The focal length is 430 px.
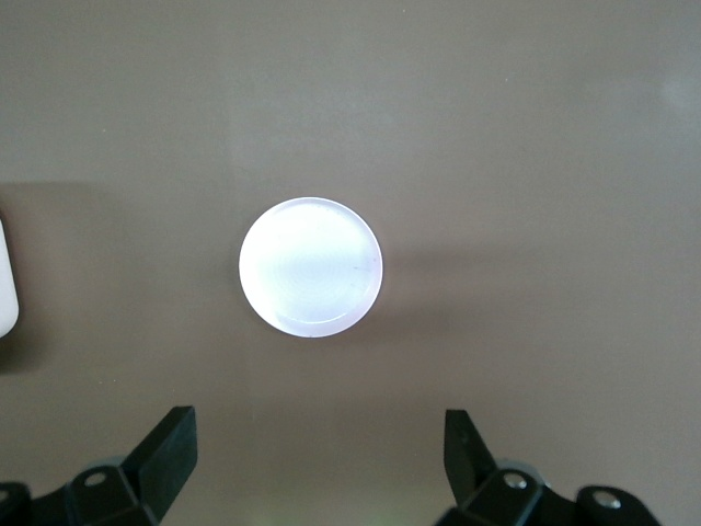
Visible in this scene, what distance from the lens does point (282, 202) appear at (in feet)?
1.813

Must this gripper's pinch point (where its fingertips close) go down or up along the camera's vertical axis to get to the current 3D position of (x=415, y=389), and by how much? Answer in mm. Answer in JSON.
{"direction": "down", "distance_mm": 117}

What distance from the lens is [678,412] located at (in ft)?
2.008

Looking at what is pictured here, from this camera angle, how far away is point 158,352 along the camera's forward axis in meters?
0.589

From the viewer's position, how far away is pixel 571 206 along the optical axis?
1.819ft

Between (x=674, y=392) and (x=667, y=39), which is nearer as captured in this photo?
(x=667, y=39)

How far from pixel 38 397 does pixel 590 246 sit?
79.8 cm

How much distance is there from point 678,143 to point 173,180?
2.137 feet

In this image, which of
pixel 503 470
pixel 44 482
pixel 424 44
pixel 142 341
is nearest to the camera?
pixel 503 470

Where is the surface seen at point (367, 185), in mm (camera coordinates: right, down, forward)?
(18, -102, 548)

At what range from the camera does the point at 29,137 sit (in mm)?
532

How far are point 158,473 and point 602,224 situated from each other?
1.958 ft

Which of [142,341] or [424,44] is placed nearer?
[424,44]

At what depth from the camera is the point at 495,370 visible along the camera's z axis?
0.598m

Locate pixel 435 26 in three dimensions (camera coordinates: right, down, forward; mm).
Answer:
(100, -289, 511)

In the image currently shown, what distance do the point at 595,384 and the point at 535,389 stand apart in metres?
0.087

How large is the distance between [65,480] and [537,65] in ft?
2.871

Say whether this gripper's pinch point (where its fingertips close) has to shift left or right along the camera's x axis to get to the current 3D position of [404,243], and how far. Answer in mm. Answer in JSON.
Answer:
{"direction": "right", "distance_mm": 79}

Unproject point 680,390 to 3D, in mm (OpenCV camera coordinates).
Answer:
(472, 181, 606)

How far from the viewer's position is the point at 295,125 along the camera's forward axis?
1.748 feet

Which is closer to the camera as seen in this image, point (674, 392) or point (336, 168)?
point (336, 168)

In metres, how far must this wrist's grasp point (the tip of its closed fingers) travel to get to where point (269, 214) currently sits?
0.407

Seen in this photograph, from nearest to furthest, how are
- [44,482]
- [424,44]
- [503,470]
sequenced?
[503,470], [424,44], [44,482]

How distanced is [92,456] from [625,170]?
2.775 ft

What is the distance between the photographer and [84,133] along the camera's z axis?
53.2 cm

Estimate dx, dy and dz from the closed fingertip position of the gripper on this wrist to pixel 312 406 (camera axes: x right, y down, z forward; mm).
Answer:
(-47, 142, 442)

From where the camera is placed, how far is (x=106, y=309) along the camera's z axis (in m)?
0.577
